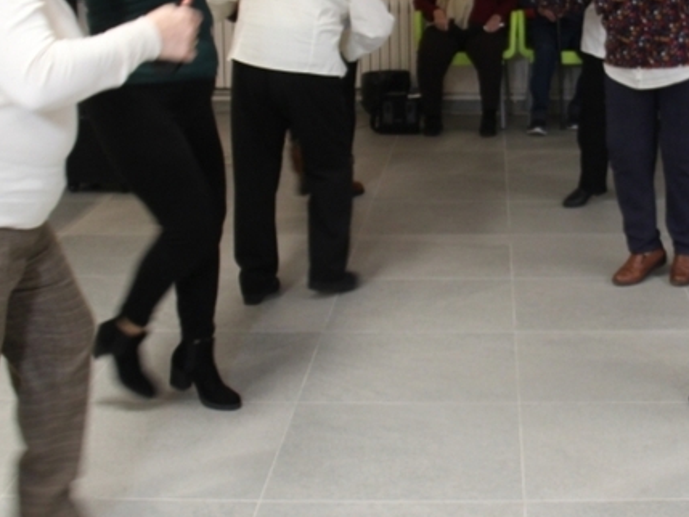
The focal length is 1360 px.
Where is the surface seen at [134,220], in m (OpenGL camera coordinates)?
(-0.83, 0.15, -5.56)

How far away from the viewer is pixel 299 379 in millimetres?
3730

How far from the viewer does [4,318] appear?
2432 millimetres

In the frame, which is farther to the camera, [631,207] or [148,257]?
[631,207]

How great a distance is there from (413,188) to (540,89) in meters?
1.82

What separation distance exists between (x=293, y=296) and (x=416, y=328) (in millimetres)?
526

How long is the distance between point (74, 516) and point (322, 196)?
1.84 meters

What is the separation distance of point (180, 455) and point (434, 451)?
0.59 m

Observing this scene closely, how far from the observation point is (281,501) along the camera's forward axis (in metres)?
3.00

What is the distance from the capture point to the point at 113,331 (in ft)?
11.2

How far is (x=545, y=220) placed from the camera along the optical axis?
5431 mm

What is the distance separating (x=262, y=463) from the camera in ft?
10.5

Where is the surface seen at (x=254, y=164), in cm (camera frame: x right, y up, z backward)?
(-27, 29, -419)

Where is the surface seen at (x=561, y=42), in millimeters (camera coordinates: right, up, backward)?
(1237, 1236, -7657)

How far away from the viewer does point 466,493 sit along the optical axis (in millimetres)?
3004

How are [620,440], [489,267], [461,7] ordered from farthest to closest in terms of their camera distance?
[461,7] → [489,267] → [620,440]

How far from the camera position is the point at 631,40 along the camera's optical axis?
4213 mm

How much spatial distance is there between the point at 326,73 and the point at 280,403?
1048 mm

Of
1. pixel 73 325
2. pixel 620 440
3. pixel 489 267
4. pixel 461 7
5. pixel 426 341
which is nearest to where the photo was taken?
pixel 73 325

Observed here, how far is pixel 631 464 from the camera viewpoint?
10.2ft

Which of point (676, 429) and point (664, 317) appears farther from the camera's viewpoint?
point (664, 317)

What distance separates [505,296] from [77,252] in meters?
1.63

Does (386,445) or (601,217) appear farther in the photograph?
(601,217)
